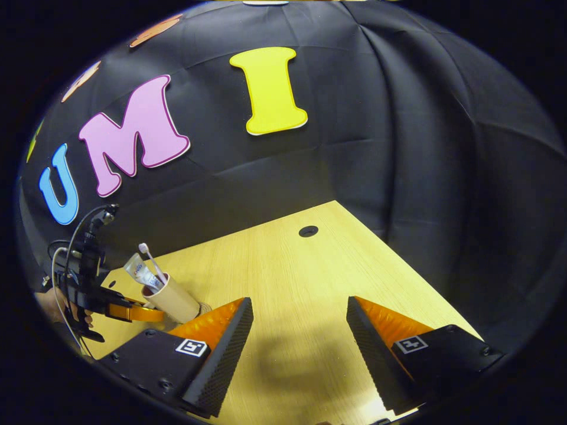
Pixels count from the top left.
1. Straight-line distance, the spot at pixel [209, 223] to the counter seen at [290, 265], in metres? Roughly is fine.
0.32 metres
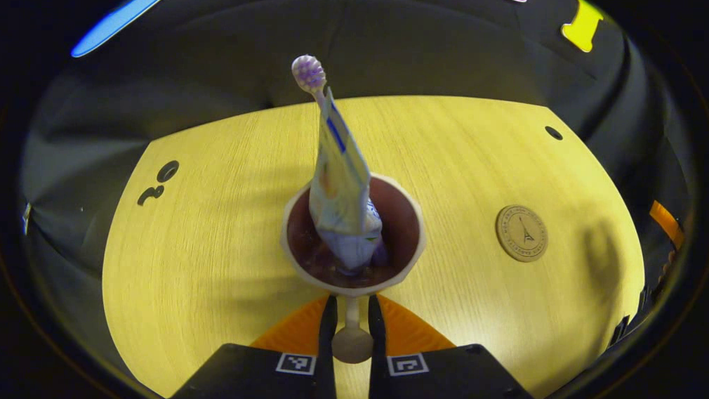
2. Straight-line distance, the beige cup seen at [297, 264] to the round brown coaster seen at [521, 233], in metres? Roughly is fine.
0.29 metres
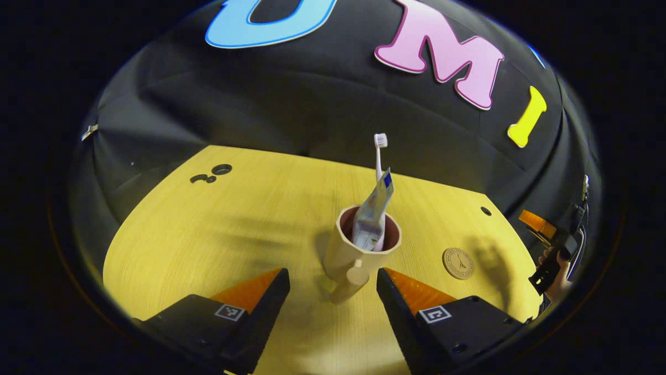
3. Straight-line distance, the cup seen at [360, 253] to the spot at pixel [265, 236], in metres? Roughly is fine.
0.17 metres
